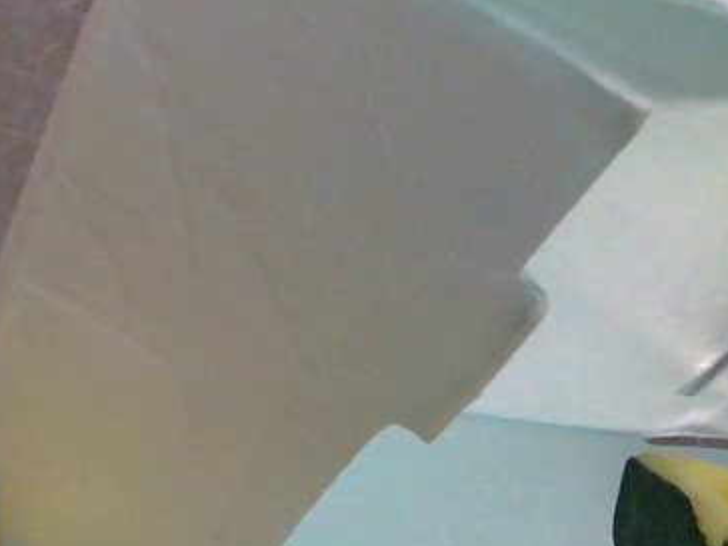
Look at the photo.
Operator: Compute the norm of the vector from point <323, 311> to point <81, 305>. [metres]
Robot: It comes to 0.024 metres.
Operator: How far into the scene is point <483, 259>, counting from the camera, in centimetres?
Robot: It's 6.7 centimetres away.
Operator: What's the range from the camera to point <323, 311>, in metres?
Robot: Point <323, 311> sits about 0.071 metres away.
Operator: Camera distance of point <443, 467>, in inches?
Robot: Point <443, 467> sits about 7.0 inches away.
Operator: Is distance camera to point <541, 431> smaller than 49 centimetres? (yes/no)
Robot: yes
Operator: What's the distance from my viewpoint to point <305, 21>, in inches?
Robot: It's about 2.3 inches away.
